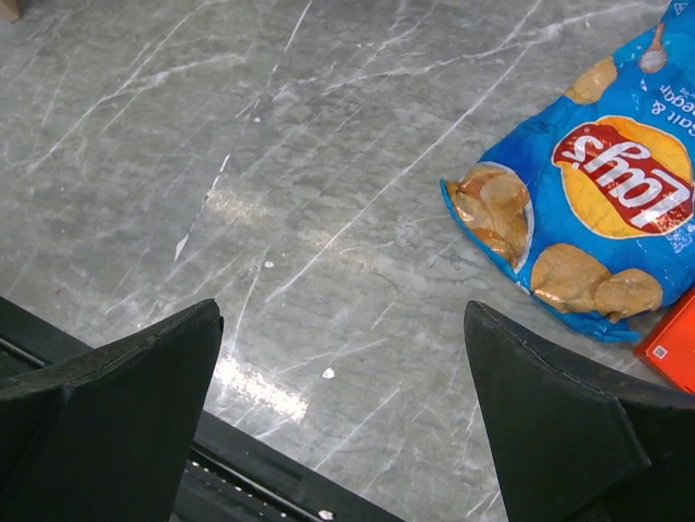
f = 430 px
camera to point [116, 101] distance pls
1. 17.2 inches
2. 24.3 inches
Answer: 1
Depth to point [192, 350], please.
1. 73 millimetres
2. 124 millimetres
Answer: 2
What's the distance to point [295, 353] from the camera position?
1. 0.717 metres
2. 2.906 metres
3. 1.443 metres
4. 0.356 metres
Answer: 4
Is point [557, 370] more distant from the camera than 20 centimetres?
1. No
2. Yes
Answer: 1
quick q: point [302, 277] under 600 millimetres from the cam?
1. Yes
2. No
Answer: 1
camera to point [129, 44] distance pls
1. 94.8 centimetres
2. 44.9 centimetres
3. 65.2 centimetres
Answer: 2
